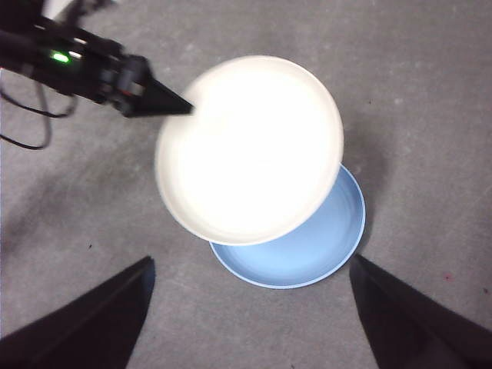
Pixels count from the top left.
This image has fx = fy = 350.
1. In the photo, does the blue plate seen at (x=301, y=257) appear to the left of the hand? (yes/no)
no
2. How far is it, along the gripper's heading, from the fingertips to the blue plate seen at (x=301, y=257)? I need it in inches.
9.9in
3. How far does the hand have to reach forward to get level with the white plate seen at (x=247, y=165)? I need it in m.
0.251m
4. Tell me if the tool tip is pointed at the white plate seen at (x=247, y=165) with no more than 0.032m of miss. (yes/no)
no
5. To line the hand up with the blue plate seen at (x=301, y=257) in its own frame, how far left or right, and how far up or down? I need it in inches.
2.3in to the right / 6.4in down
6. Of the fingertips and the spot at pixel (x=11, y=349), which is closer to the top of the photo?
the fingertips
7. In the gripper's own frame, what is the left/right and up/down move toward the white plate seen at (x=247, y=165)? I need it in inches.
0.2in to the left / 1.8in down
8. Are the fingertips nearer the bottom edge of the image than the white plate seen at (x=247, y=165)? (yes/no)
yes
